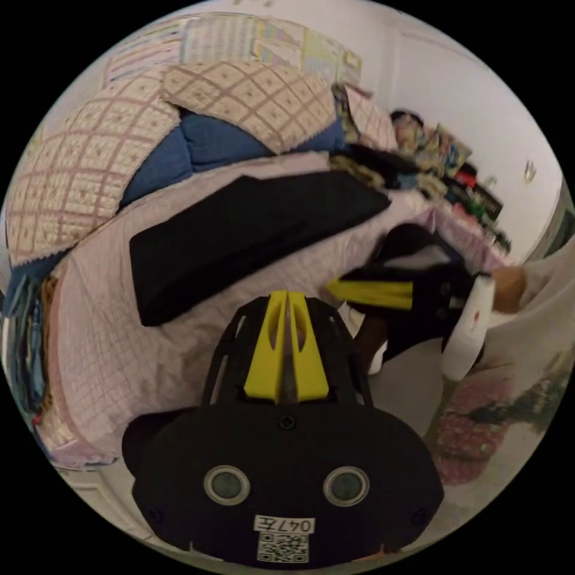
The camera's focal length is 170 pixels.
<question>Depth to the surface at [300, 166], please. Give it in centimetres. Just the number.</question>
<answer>87.9</answer>
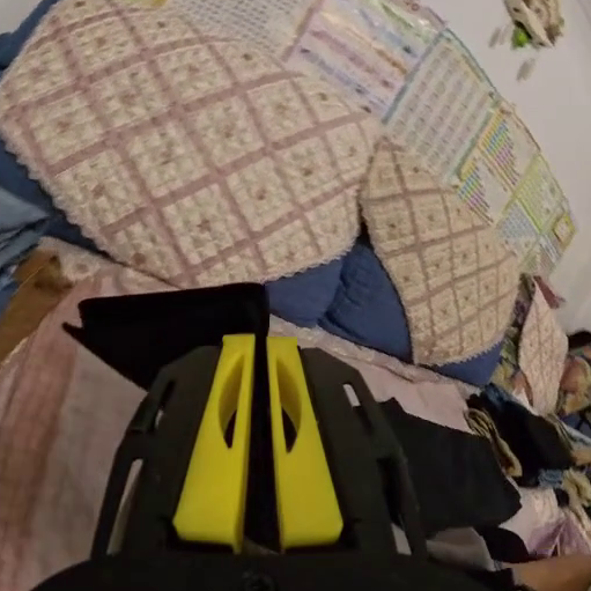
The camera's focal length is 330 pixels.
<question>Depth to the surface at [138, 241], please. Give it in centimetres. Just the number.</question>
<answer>90.1</answer>
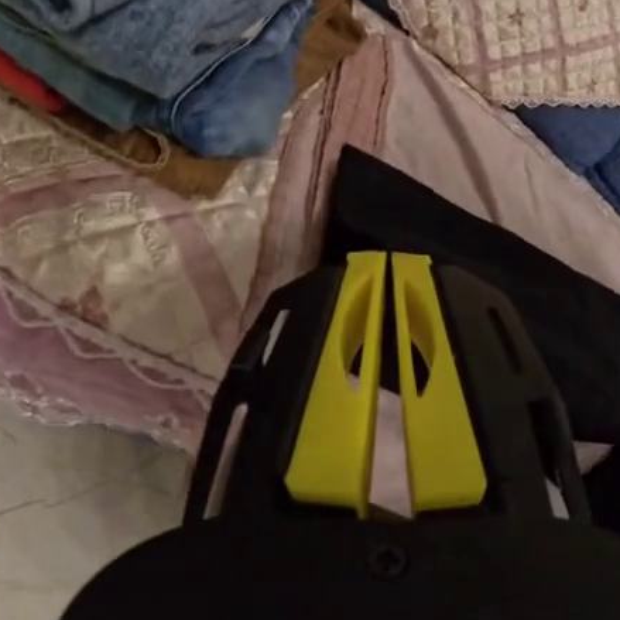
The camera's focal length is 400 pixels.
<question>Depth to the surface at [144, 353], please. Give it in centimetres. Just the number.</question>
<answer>32.2</answer>
